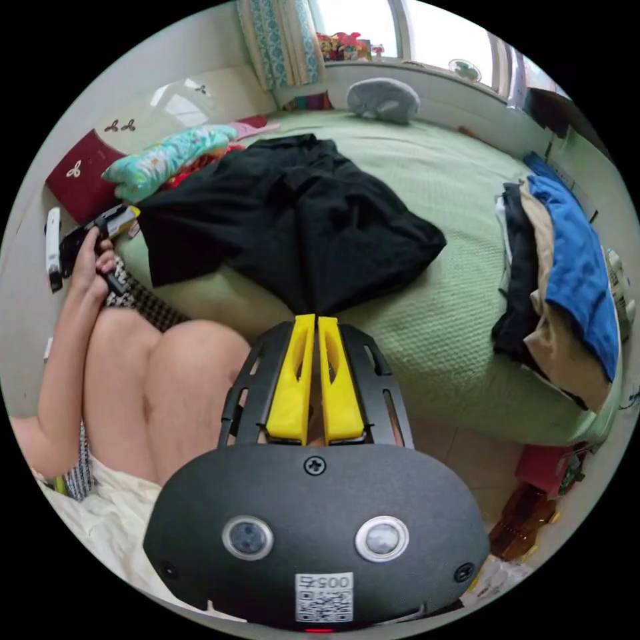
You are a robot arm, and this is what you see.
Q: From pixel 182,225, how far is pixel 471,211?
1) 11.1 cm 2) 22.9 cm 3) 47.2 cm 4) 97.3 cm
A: 3
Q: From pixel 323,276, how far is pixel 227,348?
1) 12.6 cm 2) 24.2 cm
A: 1
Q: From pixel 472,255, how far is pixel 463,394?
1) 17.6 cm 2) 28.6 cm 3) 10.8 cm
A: 1
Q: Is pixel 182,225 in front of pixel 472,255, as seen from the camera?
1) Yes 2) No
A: 2
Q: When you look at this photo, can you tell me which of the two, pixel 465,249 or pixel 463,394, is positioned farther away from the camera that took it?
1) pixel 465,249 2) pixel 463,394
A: 1
